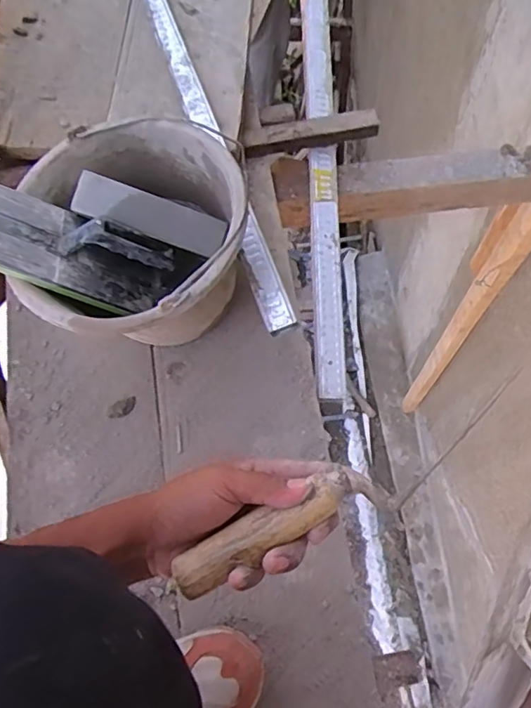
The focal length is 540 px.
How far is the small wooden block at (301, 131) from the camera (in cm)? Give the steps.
Edges: (242, 145), (379, 121)
True span ~ 19.8 cm
Span in pixels = sqrt((379 - 242)**2 + (145 - 121)**2) = 139 px
Depth = focal length * true span / span in pixels = 540 * 19.8 / 139 = 76.9 cm
